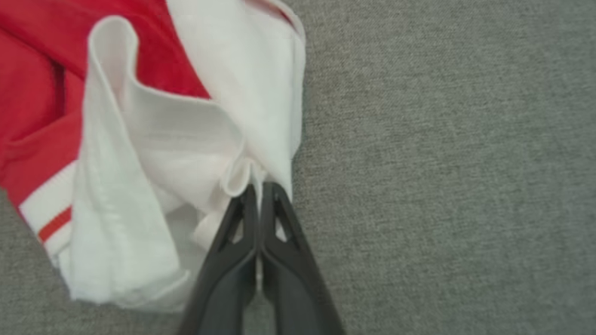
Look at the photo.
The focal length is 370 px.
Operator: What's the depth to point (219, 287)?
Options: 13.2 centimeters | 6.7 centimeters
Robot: 6.7 centimeters
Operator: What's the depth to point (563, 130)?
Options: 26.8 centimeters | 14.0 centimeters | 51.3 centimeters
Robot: 14.0 centimeters
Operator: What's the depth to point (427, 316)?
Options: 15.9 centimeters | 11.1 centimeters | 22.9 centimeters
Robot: 11.1 centimeters
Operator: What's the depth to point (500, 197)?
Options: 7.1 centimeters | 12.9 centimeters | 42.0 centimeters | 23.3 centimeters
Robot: 12.9 centimeters
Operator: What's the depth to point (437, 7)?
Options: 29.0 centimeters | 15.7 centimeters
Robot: 15.7 centimeters
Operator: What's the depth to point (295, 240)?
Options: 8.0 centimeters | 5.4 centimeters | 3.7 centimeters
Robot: 8.0 centimeters
